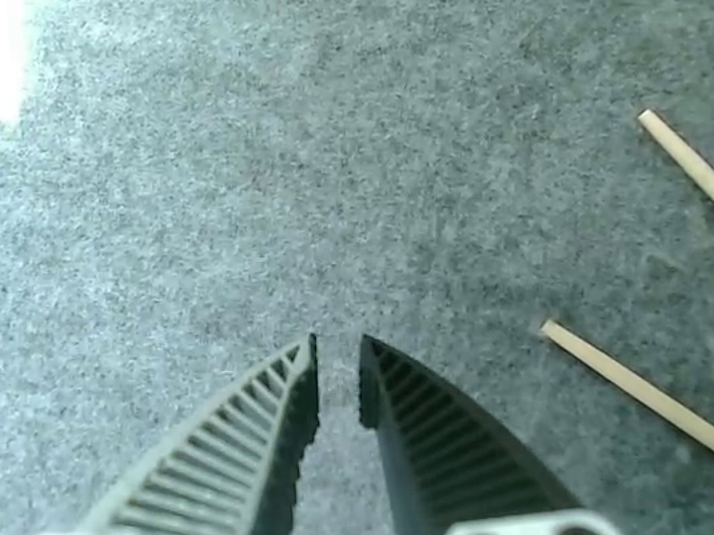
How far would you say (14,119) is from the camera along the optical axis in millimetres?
230

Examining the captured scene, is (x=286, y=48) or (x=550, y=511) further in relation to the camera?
(x=286, y=48)

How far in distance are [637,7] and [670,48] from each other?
18 mm

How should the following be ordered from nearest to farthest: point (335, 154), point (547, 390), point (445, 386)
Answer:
point (445, 386), point (547, 390), point (335, 154)

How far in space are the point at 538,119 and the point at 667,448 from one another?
10.6 centimetres

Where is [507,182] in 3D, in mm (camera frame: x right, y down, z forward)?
(48, -27, 192)

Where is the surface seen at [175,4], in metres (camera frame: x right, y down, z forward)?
(-0.068, -0.098, 0.226)

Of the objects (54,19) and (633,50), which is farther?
(54,19)

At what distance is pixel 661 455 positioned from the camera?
0.565ft

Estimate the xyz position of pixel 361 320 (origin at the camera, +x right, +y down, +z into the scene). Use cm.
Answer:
(0.1, 1.7, 19.4)

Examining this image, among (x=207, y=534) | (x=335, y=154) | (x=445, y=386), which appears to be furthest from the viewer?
(x=335, y=154)

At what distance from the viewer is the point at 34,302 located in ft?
0.707

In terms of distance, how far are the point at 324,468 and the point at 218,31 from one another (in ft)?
0.517

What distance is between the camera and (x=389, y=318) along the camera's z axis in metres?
0.193

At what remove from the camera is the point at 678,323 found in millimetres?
177

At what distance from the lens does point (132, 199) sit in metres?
0.215

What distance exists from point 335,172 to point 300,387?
0.105 meters

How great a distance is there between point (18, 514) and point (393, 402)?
0.521 ft

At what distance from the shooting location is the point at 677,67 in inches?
7.45

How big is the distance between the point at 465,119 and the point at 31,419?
17.7 centimetres

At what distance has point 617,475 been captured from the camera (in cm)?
17.3

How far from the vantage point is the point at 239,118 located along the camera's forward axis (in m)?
0.213

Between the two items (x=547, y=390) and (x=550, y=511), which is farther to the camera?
(x=547, y=390)
